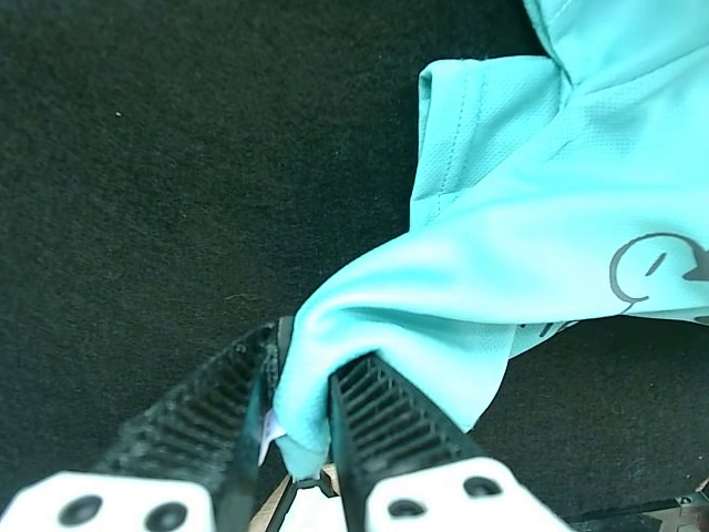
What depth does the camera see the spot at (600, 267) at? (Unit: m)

0.142

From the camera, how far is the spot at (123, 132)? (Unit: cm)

18.3

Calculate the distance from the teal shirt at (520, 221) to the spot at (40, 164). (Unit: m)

0.168

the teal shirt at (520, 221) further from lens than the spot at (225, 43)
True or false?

False

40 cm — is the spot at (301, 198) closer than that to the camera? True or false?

True

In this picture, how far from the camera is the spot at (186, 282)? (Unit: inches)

7.8

